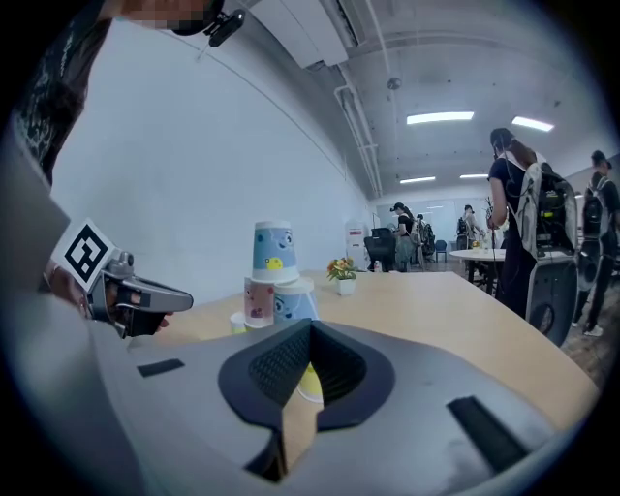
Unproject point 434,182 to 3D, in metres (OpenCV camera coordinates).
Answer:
(4.236, -2.081, 3.838)

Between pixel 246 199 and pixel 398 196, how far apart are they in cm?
511.3

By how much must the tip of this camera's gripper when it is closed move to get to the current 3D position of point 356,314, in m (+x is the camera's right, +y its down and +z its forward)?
(0.144, 0.157, 0.290)

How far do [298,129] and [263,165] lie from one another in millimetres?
830

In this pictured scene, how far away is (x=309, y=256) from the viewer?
1.306 m

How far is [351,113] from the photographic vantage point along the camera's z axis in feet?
5.418

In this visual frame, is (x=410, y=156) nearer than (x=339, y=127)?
No

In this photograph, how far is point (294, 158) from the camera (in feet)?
3.903

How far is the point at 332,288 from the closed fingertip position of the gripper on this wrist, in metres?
0.585

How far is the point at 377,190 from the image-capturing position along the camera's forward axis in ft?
14.767

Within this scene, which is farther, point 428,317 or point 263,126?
point 263,126

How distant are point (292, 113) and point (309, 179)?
2.383ft

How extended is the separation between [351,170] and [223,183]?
3299 mm

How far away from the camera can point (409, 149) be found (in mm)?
3188

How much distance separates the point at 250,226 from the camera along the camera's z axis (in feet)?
2.519

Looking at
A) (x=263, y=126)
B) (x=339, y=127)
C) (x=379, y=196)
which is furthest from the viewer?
(x=379, y=196)

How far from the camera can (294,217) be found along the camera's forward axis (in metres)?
1.149

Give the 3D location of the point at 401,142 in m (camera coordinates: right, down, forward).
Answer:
(2.424, -2.669, 3.016)

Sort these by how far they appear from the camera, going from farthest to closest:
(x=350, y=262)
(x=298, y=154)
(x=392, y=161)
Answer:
(x=392, y=161)
(x=298, y=154)
(x=350, y=262)

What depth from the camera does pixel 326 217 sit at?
1736 mm

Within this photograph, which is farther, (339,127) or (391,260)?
(339,127)

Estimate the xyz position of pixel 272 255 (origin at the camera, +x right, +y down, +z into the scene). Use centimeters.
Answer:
(-5.0, 1.5, 19.1)

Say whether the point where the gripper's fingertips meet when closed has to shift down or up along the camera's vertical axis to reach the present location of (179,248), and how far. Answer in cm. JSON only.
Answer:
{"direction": "up", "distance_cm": 3.5}

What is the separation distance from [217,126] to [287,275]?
2.905 ft

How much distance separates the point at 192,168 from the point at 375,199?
17.011ft

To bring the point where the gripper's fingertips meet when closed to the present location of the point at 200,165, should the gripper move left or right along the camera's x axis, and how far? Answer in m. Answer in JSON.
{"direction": "left", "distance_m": 0.488}

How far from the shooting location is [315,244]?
141.5 centimetres
